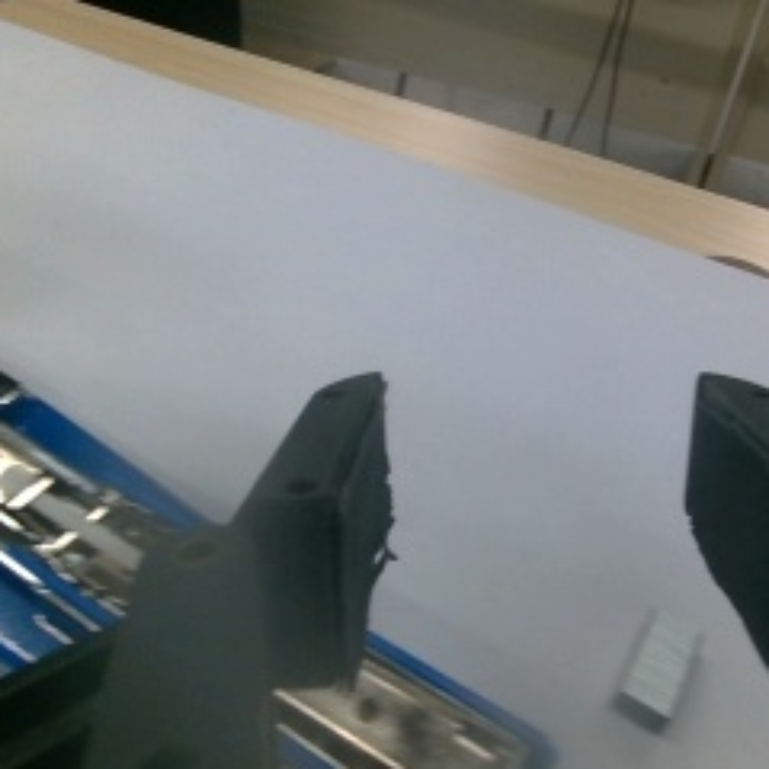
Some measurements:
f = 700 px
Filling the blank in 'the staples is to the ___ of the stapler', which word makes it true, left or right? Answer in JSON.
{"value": "right"}
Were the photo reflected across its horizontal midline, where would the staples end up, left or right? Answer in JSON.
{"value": "right"}
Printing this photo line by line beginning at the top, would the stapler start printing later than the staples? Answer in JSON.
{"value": "no"}
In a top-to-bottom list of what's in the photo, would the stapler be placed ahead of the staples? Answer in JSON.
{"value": "yes"}
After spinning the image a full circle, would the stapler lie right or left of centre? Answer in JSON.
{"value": "left"}
